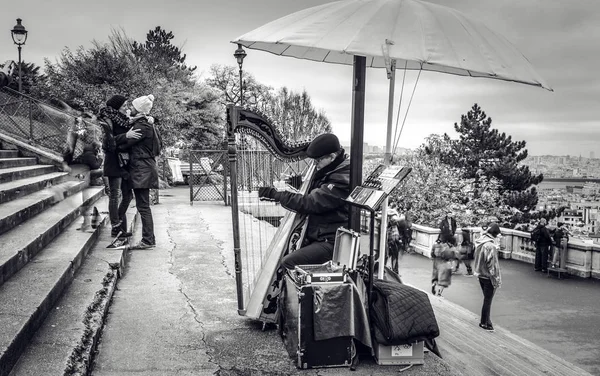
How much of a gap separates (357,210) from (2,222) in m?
3.23

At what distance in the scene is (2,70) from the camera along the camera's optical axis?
10.8ft

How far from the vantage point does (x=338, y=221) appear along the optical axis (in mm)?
4230

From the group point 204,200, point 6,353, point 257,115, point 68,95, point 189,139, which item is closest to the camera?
point 6,353

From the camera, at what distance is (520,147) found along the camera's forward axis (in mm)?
41562

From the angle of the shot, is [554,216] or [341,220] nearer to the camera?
[341,220]

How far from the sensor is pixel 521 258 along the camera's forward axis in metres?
19.5

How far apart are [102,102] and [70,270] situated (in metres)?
15.6

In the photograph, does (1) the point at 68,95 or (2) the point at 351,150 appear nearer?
(2) the point at 351,150

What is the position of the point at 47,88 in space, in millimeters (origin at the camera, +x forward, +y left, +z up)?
(21266, 10602, 4178)

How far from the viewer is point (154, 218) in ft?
35.6

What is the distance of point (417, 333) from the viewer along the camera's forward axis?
142 inches

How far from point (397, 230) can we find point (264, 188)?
11215 mm

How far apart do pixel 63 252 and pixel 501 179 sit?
39.1 meters

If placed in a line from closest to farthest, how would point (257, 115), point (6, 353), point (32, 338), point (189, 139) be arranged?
point (6, 353) → point (32, 338) → point (257, 115) → point (189, 139)

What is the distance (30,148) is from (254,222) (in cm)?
588

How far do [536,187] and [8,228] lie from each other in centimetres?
4263

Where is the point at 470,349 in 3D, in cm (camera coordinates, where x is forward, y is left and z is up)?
(659, -222, -210)

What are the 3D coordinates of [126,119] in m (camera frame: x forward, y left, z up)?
(6.18, 2.12, 0.84)

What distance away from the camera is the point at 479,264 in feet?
28.4

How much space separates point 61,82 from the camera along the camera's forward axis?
64.7 ft

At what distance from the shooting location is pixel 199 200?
1545cm
